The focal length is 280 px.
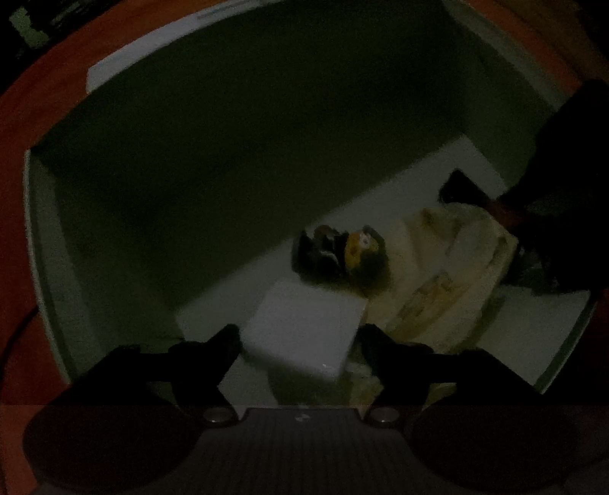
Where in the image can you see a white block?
(305, 328)

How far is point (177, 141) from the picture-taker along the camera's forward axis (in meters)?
0.181

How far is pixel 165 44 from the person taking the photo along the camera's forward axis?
0.114m

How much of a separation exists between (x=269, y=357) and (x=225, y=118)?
0.173 metres

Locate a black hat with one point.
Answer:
[339,255]

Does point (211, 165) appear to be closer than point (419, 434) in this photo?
No

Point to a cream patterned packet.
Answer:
[442,282]

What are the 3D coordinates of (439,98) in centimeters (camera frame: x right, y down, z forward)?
(14.2, -17.6, 23.8)

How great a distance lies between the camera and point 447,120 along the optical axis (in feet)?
0.788

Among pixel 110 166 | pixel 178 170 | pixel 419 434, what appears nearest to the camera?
pixel 419 434

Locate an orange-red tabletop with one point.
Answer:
[23,126]

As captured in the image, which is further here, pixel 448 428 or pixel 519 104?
pixel 519 104

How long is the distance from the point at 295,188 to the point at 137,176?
0.409 ft

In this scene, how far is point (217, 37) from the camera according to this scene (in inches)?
5.13

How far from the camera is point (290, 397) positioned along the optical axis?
0.623 feet

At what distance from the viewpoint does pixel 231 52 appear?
0.145 m

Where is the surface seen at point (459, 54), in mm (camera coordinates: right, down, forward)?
(146, -198, 181)

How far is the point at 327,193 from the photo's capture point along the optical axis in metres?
0.219

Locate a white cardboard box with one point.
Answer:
(38, 244)

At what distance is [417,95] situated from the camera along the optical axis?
247 mm

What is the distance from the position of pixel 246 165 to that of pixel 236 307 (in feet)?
0.386

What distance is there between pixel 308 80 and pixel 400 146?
99 mm
